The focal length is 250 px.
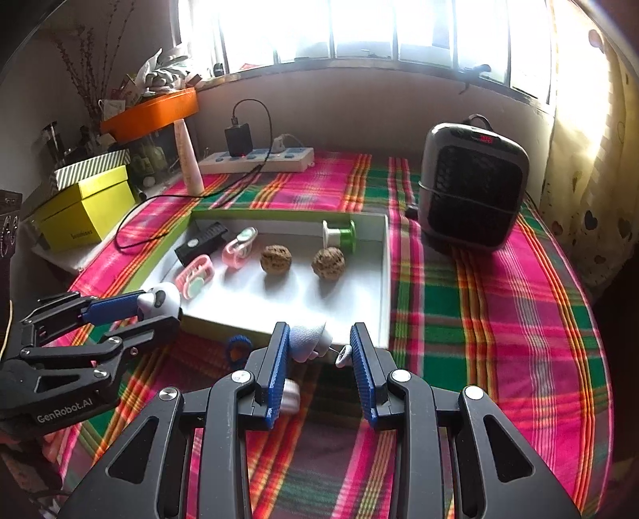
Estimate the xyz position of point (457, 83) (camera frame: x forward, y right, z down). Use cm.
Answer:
(35.2, 30.0, -39.7)

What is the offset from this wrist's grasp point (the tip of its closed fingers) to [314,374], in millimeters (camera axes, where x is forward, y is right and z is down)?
(36, -4, 40)

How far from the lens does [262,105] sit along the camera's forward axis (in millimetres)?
494

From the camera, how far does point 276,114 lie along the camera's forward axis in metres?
0.507

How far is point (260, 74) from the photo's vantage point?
0.445m

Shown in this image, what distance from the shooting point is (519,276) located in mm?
212

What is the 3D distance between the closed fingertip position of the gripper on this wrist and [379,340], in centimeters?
5.6

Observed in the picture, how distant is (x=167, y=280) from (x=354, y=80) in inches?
20.49

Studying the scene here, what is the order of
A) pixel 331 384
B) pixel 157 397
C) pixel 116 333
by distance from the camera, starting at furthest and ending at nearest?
pixel 331 384
pixel 116 333
pixel 157 397

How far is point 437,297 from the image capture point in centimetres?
20.6

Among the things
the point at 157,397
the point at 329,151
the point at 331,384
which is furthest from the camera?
the point at 329,151

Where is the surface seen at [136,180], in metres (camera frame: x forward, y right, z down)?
(0.481, -0.470, -0.227)

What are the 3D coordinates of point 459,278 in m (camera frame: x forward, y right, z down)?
(0.218, 0.143, 0.010)

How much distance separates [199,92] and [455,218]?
26.75 inches

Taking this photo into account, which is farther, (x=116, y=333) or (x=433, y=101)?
(x=433, y=101)

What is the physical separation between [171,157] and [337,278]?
55.5 cm

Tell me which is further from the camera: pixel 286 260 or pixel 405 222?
pixel 405 222

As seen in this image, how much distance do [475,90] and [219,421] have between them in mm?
640

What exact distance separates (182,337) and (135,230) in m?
0.271

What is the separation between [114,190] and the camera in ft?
1.170

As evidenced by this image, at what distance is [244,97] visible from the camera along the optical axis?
1.594 ft

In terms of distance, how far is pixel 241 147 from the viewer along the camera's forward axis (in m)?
0.442

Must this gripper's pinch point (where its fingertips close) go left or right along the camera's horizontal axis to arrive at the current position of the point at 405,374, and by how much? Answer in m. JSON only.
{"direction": "right", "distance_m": 0.030}

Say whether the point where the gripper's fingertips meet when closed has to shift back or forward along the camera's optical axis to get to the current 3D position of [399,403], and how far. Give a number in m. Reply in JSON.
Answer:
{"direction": "back", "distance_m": 0.060}

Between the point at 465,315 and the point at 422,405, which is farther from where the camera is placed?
the point at 465,315

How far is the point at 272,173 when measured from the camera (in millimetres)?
426

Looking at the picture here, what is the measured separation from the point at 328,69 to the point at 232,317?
1.752 ft
